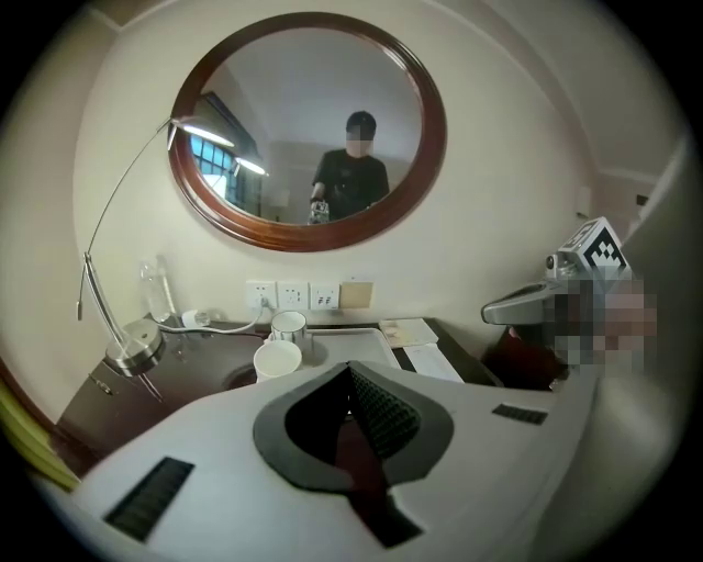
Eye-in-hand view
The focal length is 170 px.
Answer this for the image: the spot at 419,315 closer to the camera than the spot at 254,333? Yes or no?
no

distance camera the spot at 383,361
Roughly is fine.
15 inches

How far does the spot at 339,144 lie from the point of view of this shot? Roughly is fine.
14 inches

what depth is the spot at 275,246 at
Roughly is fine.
16 inches

